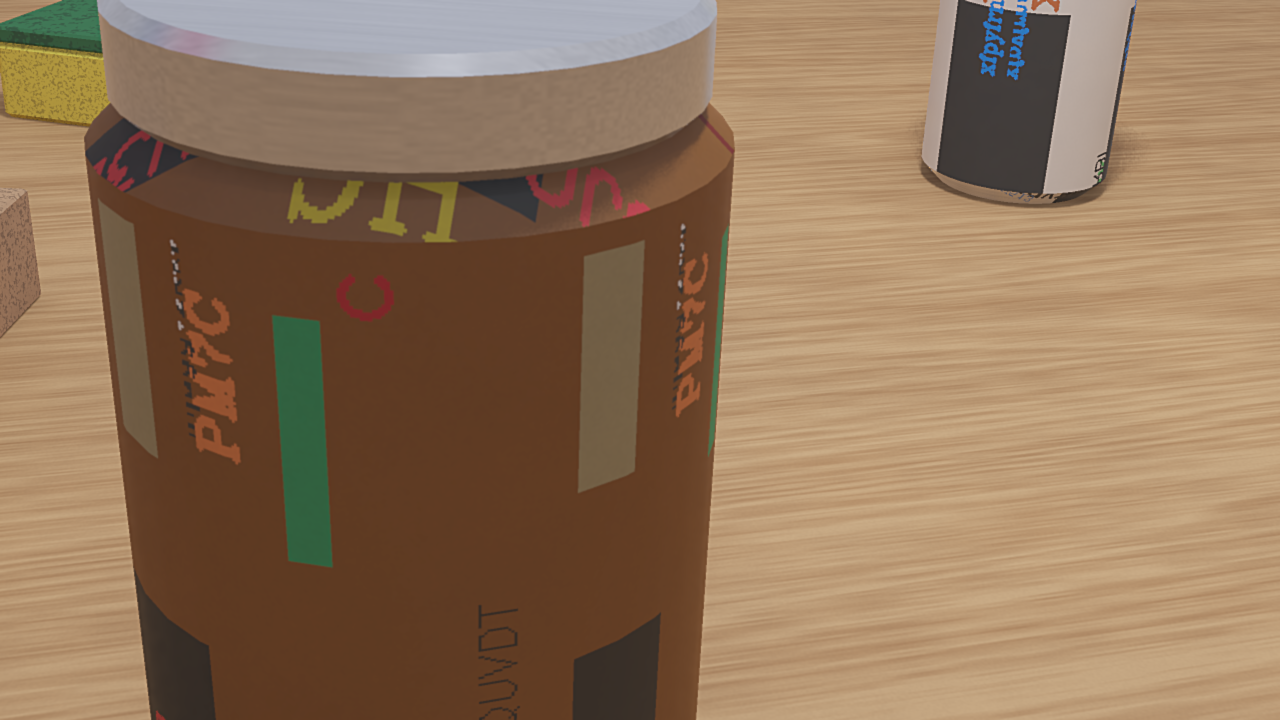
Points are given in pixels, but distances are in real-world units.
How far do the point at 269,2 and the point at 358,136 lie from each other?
29mm

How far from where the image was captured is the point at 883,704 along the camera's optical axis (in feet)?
0.980

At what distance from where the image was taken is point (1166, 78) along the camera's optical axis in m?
0.718

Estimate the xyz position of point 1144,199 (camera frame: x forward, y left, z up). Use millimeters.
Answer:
(566, -180, 57)

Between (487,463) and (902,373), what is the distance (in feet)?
0.832

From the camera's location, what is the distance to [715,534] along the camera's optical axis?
351mm

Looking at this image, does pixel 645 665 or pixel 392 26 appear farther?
pixel 645 665

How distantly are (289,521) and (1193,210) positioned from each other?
44.0 centimetres

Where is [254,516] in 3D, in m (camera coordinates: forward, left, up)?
(0.196, 0.048, -0.019)

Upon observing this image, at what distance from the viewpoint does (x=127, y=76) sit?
0.188m

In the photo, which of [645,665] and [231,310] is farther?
[645,665]

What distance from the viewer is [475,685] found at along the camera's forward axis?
0.674 ft

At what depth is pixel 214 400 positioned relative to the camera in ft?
0.628

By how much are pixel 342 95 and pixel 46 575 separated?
0.628ft

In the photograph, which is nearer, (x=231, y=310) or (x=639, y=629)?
(x=231, y=310)

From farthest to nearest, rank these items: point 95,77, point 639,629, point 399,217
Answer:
point 95,77 → point 639,629 → point 399,217

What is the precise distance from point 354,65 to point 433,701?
8.3cm

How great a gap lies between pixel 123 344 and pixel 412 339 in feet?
0.144

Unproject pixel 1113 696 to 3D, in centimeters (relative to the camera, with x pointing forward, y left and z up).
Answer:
(30.4, -9.1, -6.4)

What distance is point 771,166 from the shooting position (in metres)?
0.583

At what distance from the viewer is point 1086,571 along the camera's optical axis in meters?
0.343

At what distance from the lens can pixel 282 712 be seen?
20.8 centimetres

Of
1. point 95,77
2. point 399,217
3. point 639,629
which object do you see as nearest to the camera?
point 399,217
